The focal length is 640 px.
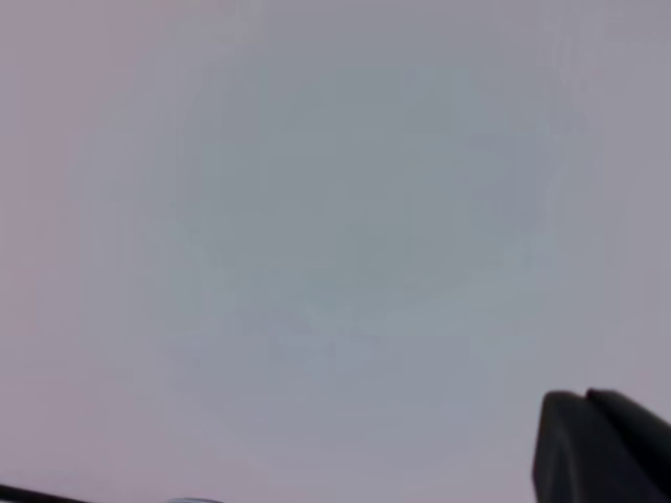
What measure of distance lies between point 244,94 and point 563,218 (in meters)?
0.18

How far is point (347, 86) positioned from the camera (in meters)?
0.33

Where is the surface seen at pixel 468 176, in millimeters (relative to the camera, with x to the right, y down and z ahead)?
(75, -50, 338)

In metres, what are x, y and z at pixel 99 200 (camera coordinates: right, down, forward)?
(-0.124, -0.038, 0.353)

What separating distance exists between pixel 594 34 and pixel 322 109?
0.14 meters

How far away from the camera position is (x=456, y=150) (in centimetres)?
33.3

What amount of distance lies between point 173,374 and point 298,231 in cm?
12.1

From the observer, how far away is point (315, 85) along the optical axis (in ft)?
1.07

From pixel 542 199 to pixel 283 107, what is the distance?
0.14 meters

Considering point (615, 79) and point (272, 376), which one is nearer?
point (615, 79)

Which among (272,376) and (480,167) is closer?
(480,167)

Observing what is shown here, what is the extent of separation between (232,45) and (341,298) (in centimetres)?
14.7

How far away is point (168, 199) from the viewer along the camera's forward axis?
0.35 m

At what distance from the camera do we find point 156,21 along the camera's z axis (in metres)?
0.32

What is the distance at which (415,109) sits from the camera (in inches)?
12.87

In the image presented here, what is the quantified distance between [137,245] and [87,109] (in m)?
0.08

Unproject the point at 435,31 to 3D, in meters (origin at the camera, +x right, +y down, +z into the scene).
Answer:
(0.053, -0.116, 0.312)

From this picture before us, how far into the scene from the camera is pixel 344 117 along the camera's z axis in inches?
13.00

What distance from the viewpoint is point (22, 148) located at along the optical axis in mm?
344

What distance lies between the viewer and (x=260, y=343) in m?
0.38
